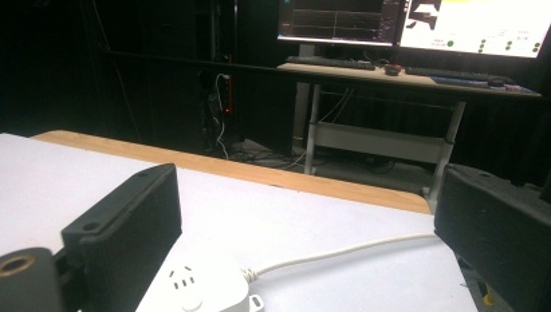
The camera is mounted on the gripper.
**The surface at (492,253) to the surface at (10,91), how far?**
1532 millimetres

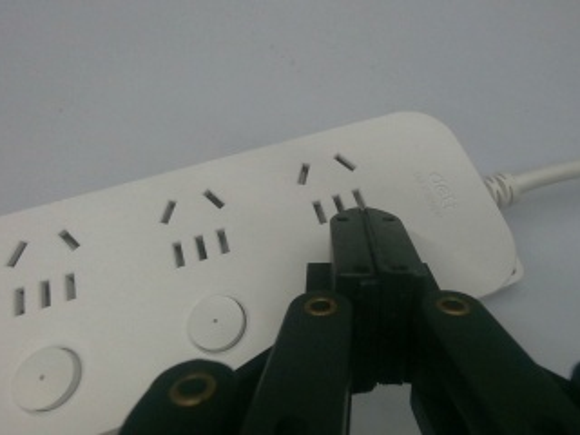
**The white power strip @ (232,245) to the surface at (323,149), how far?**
47 millimetres

